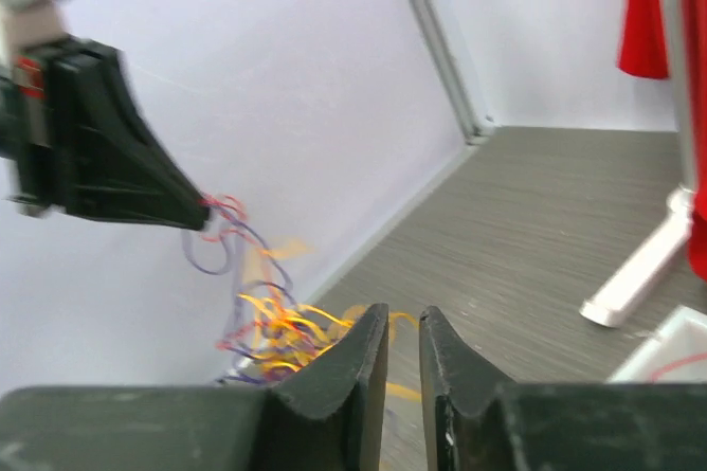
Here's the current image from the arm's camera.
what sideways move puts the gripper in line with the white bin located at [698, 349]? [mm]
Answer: 214 mm right
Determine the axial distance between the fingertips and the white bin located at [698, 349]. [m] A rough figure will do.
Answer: 0.08 m
